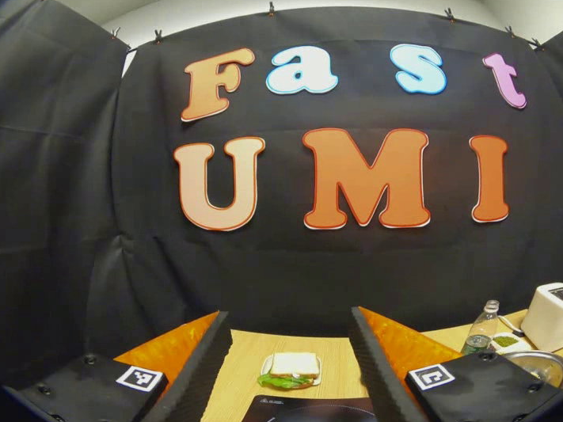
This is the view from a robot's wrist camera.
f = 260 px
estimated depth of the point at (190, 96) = 25.7 inches.
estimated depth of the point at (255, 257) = 24.5 inches.
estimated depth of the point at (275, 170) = 23.4 inches.
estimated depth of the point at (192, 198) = 25.6 inches.
